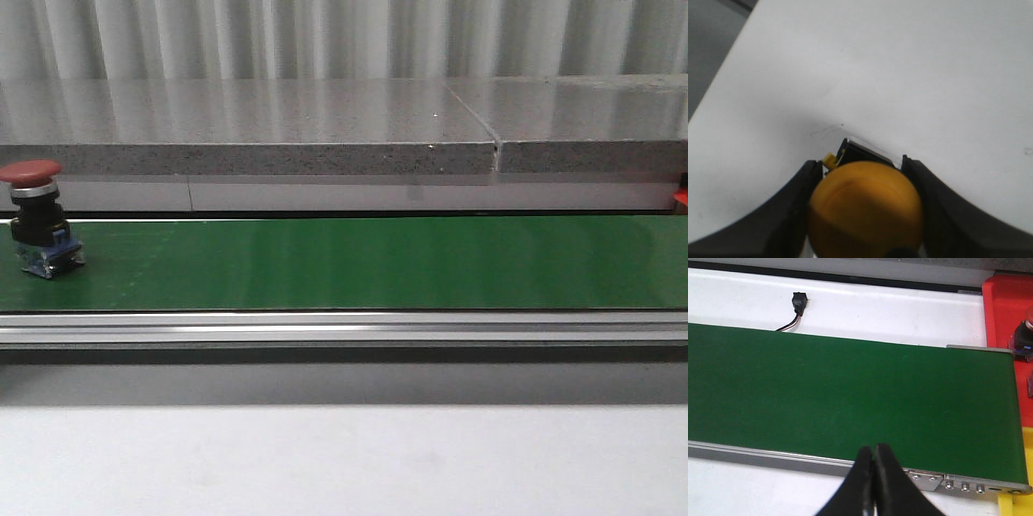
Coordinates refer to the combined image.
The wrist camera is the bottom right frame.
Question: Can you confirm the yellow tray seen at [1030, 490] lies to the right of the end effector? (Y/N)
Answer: Y

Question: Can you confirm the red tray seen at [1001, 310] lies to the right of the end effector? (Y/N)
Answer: Y

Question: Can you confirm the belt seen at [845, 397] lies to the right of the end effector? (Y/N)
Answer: N

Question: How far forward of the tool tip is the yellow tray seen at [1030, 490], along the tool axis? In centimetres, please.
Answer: Looks like 10.9 centimetres.

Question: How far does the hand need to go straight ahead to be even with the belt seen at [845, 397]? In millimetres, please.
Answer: 185 millimetres ahead.

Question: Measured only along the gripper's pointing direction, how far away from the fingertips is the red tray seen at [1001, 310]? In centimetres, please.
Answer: 36.6 centimetres in the pointing direction.

